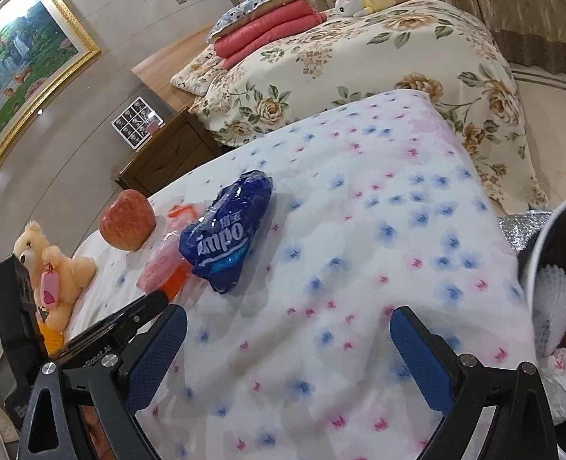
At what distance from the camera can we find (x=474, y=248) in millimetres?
110

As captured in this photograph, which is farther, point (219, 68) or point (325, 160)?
point (219, 68)

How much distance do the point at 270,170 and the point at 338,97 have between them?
646 mm

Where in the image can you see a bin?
(542,249)

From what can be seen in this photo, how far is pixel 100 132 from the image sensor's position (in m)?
1.165

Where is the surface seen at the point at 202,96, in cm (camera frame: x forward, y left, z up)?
(127.6, 47.5, 78.4)

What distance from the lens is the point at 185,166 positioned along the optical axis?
4.156 feet

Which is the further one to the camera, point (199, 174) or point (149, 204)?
point (199, 174)

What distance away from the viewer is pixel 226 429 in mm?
116

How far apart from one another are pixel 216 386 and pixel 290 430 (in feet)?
0.198

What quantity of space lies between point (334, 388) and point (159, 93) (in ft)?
5.361

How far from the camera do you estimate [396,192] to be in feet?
0.526

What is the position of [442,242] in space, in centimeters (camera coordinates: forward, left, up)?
(12.3, -9.1, -0.7)

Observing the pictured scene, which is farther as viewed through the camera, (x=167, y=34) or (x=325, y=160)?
(x=167, y=34)

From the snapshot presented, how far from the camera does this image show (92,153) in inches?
45.86

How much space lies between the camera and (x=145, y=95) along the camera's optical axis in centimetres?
121.8

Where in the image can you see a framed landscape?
[7,77]

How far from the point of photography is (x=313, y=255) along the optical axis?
0.164 meters

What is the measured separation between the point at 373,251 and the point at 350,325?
4.6 centimetres

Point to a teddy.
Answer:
[55, 266]
